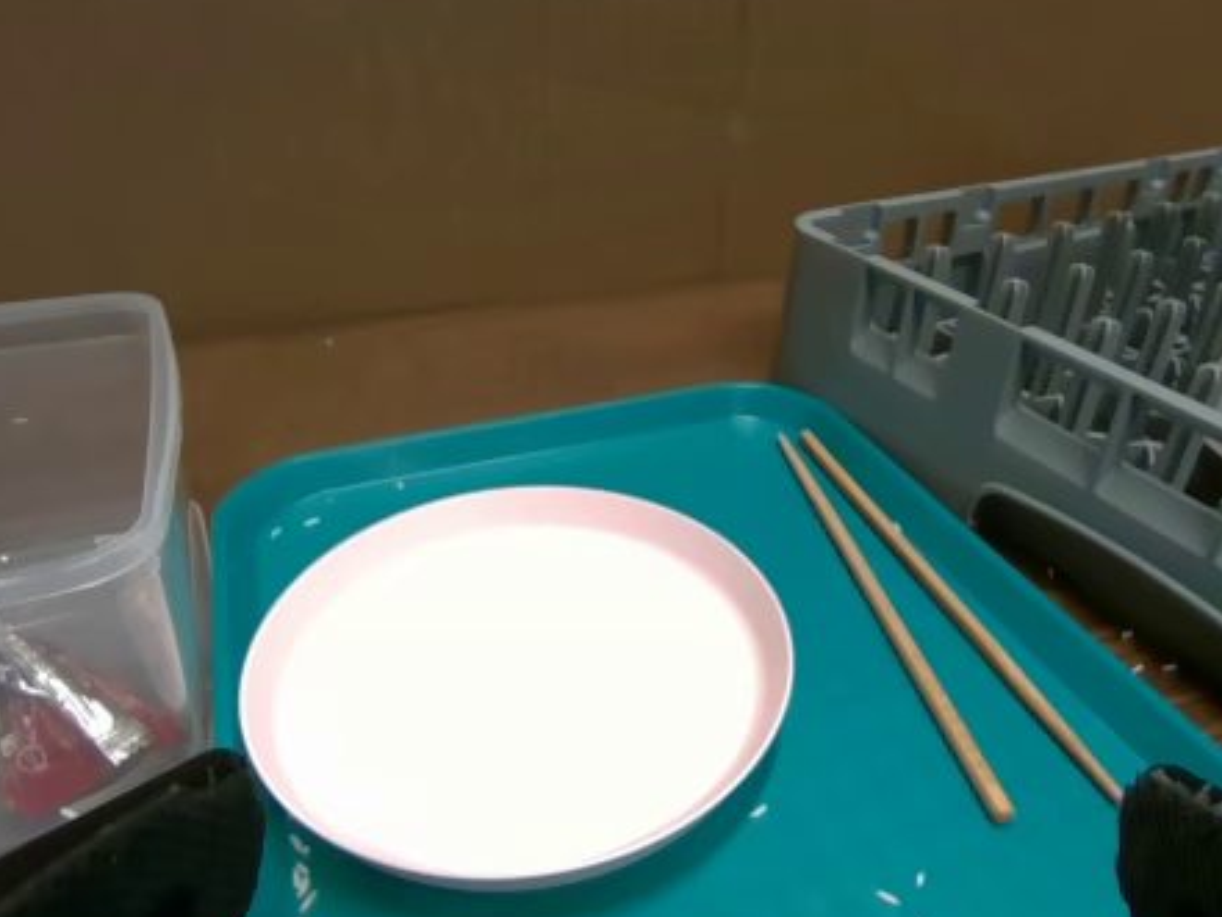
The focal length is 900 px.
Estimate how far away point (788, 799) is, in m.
0.290
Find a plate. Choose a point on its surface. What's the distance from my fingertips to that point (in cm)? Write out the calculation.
Where the fingertips would meet: at (686, 801), depth ≈ 9.5 cm
Plate: at (516, 669), depth ≈ 32.5 cm
Forward = object depth - fingertip depth = 32.5 - 9.5 = 23.0 cm
Right of the fingertips ≈ -6.4 cm
Down from the fingertips ≈ 3.4 cm
Straight-line distance = √(forward² + right² + down²) = √(23.0² + (-6.4)² + 3.4²) = 24.1 cm
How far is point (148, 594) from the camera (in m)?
0.226
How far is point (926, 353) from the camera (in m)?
0.431
